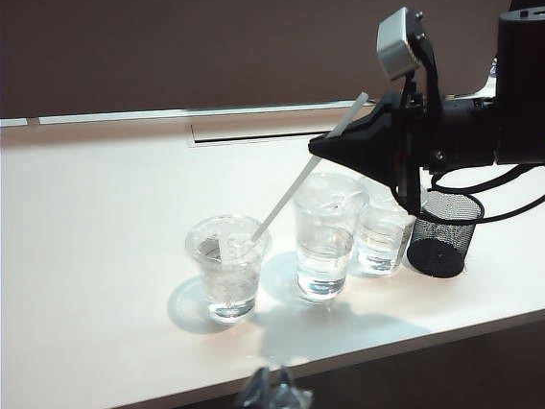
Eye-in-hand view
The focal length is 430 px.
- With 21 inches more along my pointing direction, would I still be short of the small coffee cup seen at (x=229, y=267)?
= No
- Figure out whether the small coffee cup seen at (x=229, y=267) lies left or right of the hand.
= left
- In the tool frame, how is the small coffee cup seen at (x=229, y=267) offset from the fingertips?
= Left 3.4 inches, down 7.9 inches, forward 12.4 inches
